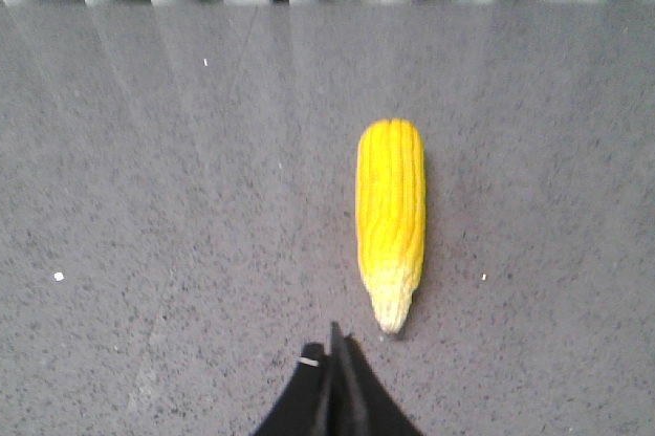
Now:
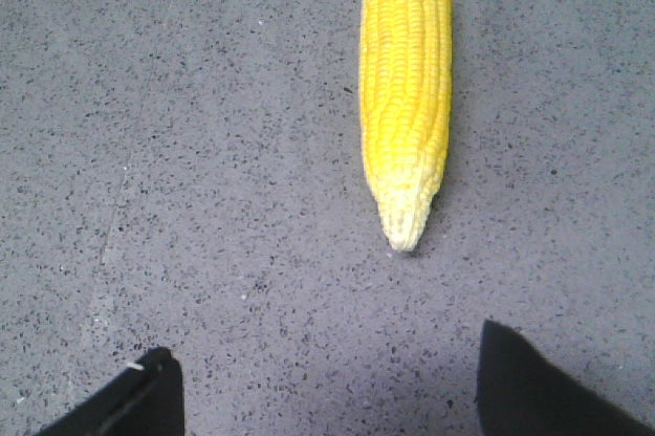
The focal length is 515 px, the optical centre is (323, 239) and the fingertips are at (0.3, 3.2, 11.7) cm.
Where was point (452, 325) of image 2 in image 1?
[432, 394]
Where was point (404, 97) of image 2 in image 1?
[389, 218]
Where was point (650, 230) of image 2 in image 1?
[588, 320]
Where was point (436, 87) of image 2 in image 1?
[413, 211]
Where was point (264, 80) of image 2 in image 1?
[282, 206]
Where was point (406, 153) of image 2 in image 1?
[391, 257]
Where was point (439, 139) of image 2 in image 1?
[416, 248]
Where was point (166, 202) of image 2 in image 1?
[202, 297]
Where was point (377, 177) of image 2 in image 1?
[370, 275]
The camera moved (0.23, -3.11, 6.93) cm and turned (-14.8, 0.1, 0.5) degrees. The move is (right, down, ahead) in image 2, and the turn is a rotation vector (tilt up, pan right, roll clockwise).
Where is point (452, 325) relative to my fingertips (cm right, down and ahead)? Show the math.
In image 1: (432, 394)
Lens distortion: small
With the camera's turn undone = (432, 394) rotated by (14.8, -0.1, -0.5) degrees = (427, 256)
Disparity in y = 256 - 325 = -69 px
Pixels from centre = 256 - 239 = 17 px
Depth = (focal length · move down - pixels from centre · move ahead) / disparity = (515 · (-3.11) - 17 · 6.93) / (-69) = (-1601.65 - 117.81) / (-69) = -1719.46 / (-69) = 24.9 cm
Right of the camera = (x - centre x) · depth / focal length = (452 - 323) · 24.9 / 515 = 6.2 cm
Down from the camera = (y - centre y) · depth / focal length = (325 - 239) · 24.9 / 515 = 4.2 cm
Offset = (right, down, depth) - fingertips = (6.2, 4.2, 24.9) - (0.3, 3.2, 11.7) = (5.9, 1.0, 13.2) cm
Is that point where the fingertips would close? no
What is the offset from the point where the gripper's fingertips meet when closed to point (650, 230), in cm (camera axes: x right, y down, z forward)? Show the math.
In image 1: (588, 320)
Lens distortion: small
With the camera's turn undone = (588, 320) rotated by (14.8, -0.1, -0.5) degrees = (585, 184)
Disparity in x = 585 - 650 = -65 px
Pixels from centre = 585 - 323 = 262 px
Depth = (focal length · move right - pixels from centre · move ahead) / disparity = (515 · 0.23 - 262 · 6.93) / (-65) = (118.45 - 1815.66) / (-65) = -1697.21 / (-65) = 26.1 cm
Right of the camera ≈ 16.3 cm
Down from the camera ≈ -0.5 cm
Offset = (right, down, depth) - fingertips = (16.3, -0.5, 26.1) - (0.3, 3.2, 11.7) = (16.0, -3.7, 14.4) cm
Is that point where the fingertips would close? no
